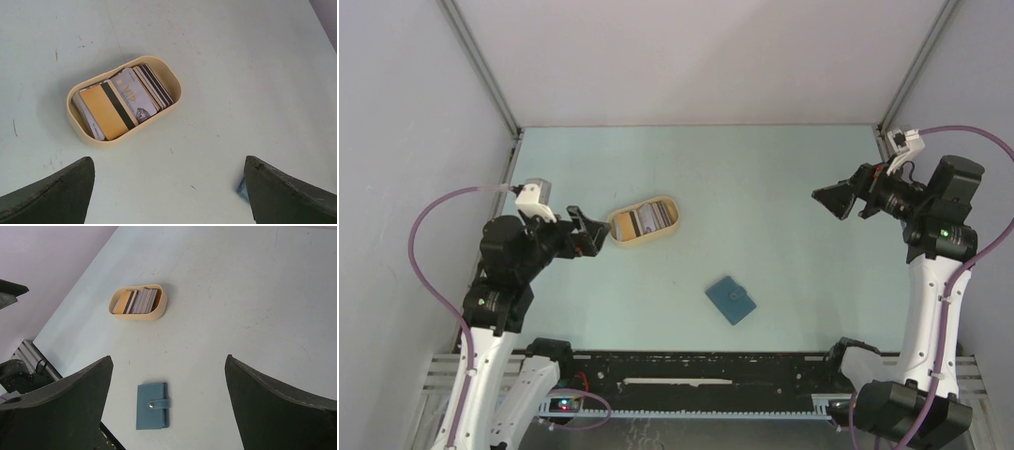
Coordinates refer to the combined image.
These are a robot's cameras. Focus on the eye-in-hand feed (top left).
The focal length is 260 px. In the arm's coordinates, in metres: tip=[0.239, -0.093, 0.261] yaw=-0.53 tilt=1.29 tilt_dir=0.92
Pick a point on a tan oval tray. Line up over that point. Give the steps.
Tan oval tray: at (81, 132)
Going straight down, the gripper lands at: (103, 206)
Offset right in the image ≈ -0.046 m
Offset up in the image ≈ 0.095 m
Image right, in the arm's axes = (cos(yaw), sin(yaw)) = (cos(-0.53), sin(-0.53)) = (0.863, -0.506)
Image up, in the arm's axes = (-sin(yaw), cos(yaw)) = (0.506, 0.863)
Move = offset right * image right + offset up * image up = -0.046 * (0.863, -0.506) + 0.095 * (0.506, 0.863) = (0.008, 0.105) m
New position = tip + move = (0.239, -0.093) + (0.008, 0.105) = (0.247, 0.012) m
Distance to move = sqrt(0.008^2 + 0.105^2) = 0.105 m
Lined up before moving (within 0.02 m)? 0.105 >= 0.02, so no
